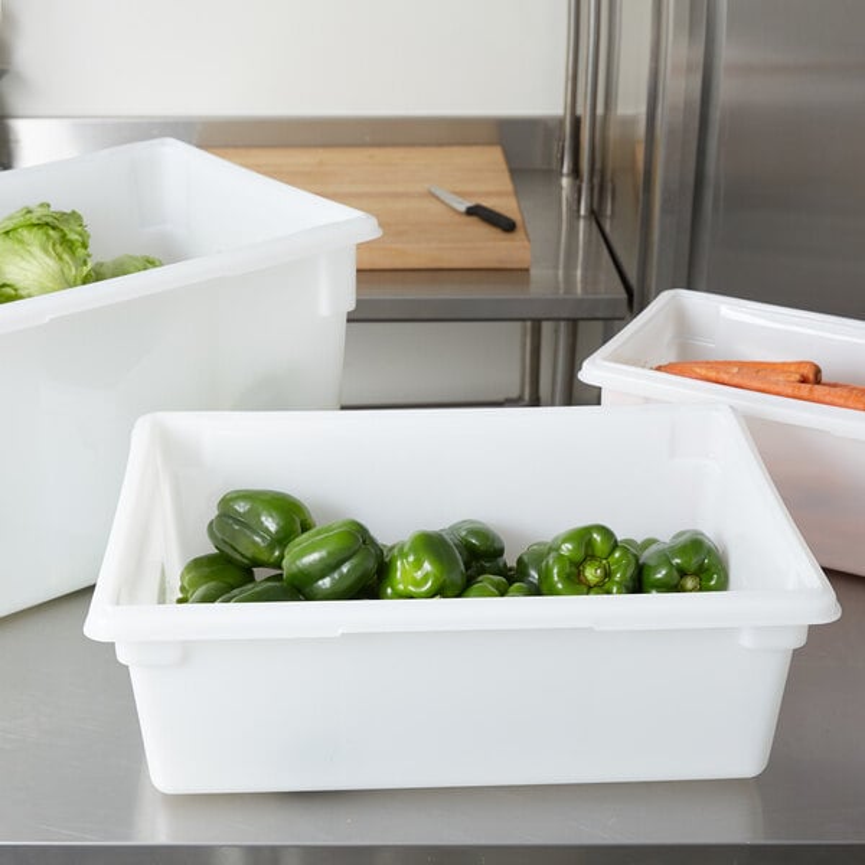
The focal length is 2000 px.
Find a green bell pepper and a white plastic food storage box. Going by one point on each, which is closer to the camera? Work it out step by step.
Green bell pepper: pixel (257, 526), depth ≈ 195.1 cm
White plastic food storage box: pixel (460, 648), depth ≈ 173.8 cm
Compare the depths: 173.8 < 195.1
Closer: white plastic food storage box
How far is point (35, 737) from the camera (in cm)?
189.8
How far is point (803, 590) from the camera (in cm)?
172.4
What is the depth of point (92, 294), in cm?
193.1
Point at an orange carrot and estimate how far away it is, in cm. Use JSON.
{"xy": [754, 368], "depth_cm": 221.5}
